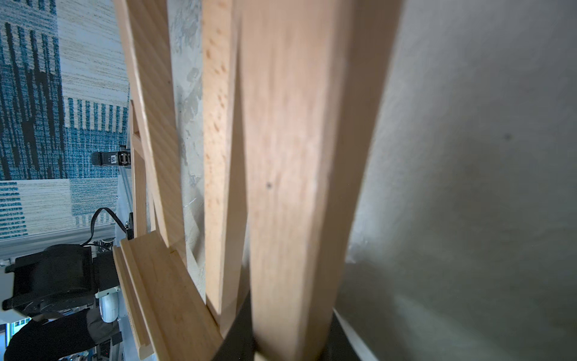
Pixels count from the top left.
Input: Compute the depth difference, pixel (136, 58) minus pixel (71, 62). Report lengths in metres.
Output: about -0.313 m
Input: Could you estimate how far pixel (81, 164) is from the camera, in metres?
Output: about 0.522 m
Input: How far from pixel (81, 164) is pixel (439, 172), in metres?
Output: about 0.736 m
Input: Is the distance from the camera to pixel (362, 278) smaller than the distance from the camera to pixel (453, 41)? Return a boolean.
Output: false
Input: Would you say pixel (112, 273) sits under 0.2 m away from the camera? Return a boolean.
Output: false
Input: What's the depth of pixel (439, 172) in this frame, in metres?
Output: about 0.066 m
